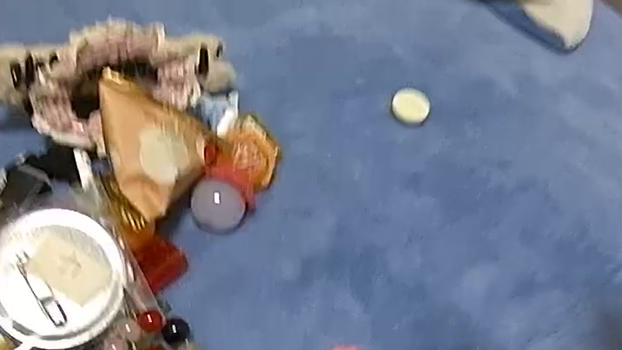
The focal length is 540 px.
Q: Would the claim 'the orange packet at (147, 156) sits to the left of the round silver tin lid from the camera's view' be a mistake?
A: yes
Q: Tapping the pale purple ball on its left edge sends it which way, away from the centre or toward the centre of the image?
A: toward the centre
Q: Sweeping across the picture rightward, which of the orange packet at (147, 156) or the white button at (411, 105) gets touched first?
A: the orange packet
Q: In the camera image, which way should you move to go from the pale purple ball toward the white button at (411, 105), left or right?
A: right
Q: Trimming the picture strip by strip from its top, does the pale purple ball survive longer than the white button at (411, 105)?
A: yes
